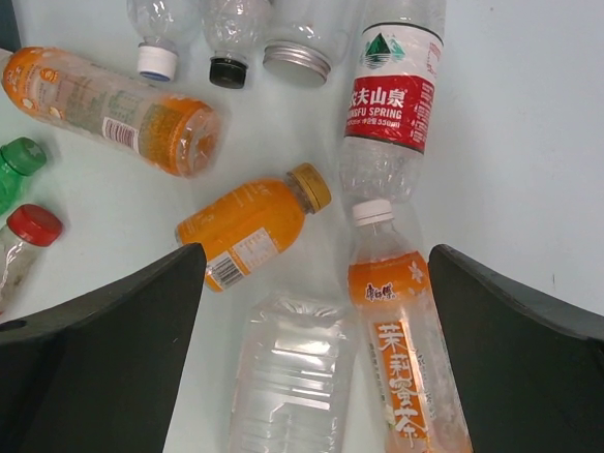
Which way is the orange drink bottle located at <53, 85> from the fingertips, left or right, and how far? Answer: 0.212 m to the left
Compared with the jaws, is the green bottle located at <7, 169> on the left or the right? Answer: left
Figure out the distance from the fingertips to the gold cap located at <310, 181>. Answer: 0.170 m
Say whether the stubby orange-filled bottle located at <255, 220> is less than 0.4 m from the pincer tips. Answer: yes
if the hand moves 0.4 m straight ahead, does it still fall short of the orange drink bottle located at <53, 85> Answer: no
Quick check: fingertips to the green bottle located at <7, 169>, along the approach axis, how far? Answer: 0.166 m
